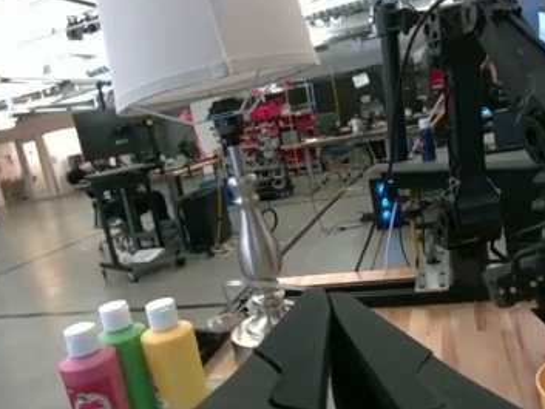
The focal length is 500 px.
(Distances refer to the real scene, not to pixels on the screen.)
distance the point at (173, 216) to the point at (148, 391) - 336 centimeters
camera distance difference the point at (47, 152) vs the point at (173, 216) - 127 centimeters
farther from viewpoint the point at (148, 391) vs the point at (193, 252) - The point at (193, 252)
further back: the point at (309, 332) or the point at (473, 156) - The point at (473, 156)
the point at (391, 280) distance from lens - 66 centimeters
